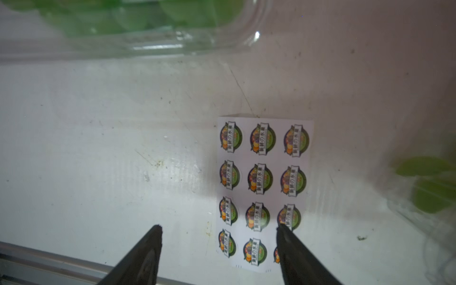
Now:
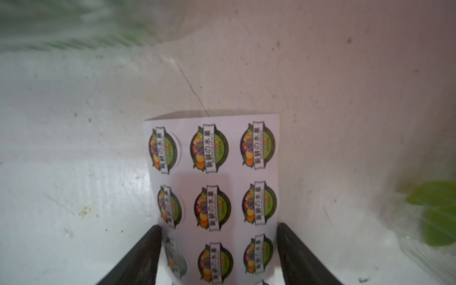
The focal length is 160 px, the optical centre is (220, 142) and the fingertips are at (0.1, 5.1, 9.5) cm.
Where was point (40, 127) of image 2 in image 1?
[138, 106]
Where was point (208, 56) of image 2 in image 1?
[250, 62]
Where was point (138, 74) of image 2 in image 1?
[203, 73]
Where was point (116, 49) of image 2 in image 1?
[191, 56]
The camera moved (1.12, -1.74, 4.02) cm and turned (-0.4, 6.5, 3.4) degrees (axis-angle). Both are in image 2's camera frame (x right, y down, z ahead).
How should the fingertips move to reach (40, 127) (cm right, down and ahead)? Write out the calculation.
In image 1: (138, 106)
Lens distortion: small
Corrected for the turn = (138, 106) rotated by (0.4, -6.5, -3.4) degrees = (111, 108)
Disparity in x = 111 - 40 = 71 px
Pixels from centre = 111 - 220 = -109 px
Depth = (focal length * move right - pixels from centre * move ahead) / disparity = (160 * 1.12 - (-109) * 4.02) / 71 = (179.2 - (-438.18)) / 71 = 617.38 / 71 = 8.7 cm
Right of the camera = (x - centre x) * depth / focal length = (40 - 220) * 8.7 / 160 = -9.8 cm
Down from the camera = (y - centre y) * depth / focal length = (127 - 142) * 8.7 / 160 = -0.8 cm
Offset = (right, down, depth) - fingertips = (-9.8, -0.8, 8.7) - (0.1, 5.1, 9.5) = (-9.9, -5.9, -0.8) cm
Would the fingertips close on that exact spot? no
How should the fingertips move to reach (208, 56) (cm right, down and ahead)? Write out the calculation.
In image 1: (250, 62)
Lens distortion: small
Corrected for the turn = (250, 62) rotated by (0.4, -6.5, -3.4) degrees = (227, 61)
Disparity in x = 227 - 208 = 19 px
Pixels from centre = 227 - 220 = 7 px
Depth = (focal length * move right - pixels from centre * move ahead) / disparity = (160 * 1.12 - 7 * 4.02) / 19 = (179.2 - 28.14) / 19 = 151.06 / 19 = 8.0 cm
Right of the camera ≈ -0.6 cm
Down from the camera ≈ -4.0 cm
Offset = (right, down, depth) - fingertips = (-0.6, -4.0, 8.0) - (0.1, 5.1, 9.5) = (-0.7, -9.1, -1.5) cm
Would the fingertips close on that exact spot? no
